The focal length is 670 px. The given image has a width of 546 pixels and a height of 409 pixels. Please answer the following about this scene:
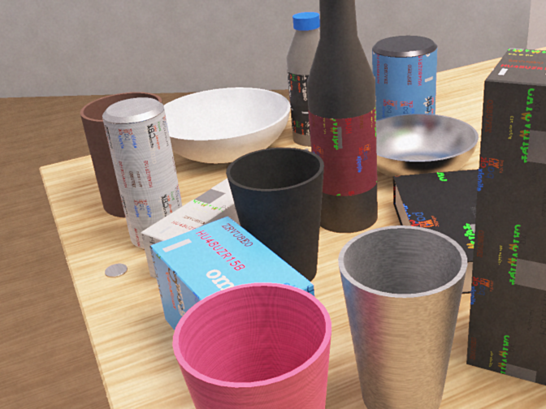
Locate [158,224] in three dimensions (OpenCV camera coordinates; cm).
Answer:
(-9.8, 1.7, 58.0)

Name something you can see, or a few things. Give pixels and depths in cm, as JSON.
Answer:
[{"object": "can", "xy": [142, 162], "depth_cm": 58.3}, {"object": "cup", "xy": [400, 324], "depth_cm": 37.2}, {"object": "bowl", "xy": [225, 122], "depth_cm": 86.2}]

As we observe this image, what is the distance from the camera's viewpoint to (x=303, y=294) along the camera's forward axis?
1.232ft

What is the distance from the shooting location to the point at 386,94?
30.14 inches

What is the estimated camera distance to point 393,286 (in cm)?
43.8

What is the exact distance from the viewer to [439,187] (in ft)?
2.040

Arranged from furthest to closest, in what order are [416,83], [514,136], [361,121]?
[416,83] → [361,121] → [514,136]

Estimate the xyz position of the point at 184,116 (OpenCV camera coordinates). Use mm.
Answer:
(-111, -111, 850)

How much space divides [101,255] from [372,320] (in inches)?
13.17

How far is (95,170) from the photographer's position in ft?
2.248

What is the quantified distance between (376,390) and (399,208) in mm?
260

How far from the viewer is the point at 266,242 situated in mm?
529

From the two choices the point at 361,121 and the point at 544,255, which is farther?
the point at 361,121

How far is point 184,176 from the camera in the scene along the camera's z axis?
2.508 ft

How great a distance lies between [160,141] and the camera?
0.585 m

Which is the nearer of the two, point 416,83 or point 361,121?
point 361,121

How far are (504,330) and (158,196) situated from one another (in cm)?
31.6
